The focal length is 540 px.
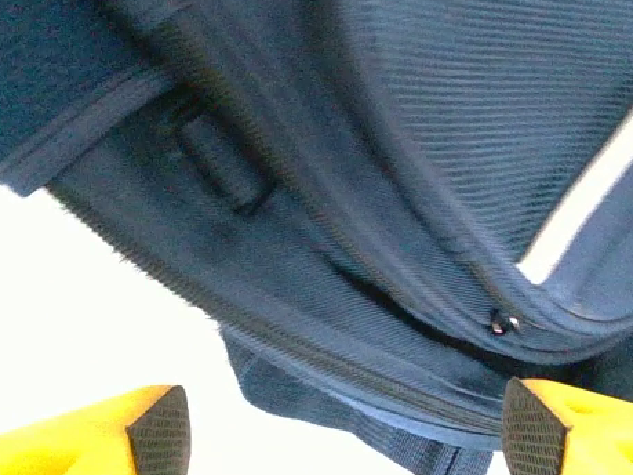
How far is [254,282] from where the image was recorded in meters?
0.14

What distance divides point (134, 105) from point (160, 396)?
0.07 m

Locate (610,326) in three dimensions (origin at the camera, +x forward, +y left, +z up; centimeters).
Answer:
(16.7, -9.3, -2.8)

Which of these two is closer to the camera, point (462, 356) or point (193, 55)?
point (193, 55)

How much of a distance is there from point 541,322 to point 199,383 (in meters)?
0.11

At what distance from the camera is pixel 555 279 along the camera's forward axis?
15.3 centimetres

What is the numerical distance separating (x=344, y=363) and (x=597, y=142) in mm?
103

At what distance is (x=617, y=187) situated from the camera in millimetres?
164

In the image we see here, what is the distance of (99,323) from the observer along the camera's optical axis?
0.17 metres

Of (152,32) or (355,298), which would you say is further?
(355,298)

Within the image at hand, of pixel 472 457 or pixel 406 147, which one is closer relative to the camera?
pixel 406 147

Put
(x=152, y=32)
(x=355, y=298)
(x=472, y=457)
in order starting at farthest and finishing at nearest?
(x=472, y=457) → (x=355, y=298) → (x=152, y=32)

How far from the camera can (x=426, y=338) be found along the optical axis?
6.33 inches

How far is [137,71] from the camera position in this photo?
0.12 meters

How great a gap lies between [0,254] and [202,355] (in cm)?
6.9

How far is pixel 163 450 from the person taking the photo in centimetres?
8.5

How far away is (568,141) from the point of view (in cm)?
15.6

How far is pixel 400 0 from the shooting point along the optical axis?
12.3 centimetres

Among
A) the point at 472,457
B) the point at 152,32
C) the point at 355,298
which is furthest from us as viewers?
the point at 472,457

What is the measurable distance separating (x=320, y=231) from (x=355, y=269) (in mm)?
15

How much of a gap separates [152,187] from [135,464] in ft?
0.23

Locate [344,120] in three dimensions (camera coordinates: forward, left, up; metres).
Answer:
(0.129, -0.007, 0.028)

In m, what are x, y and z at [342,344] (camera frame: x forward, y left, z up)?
(0.147, -0.007, -0.029)
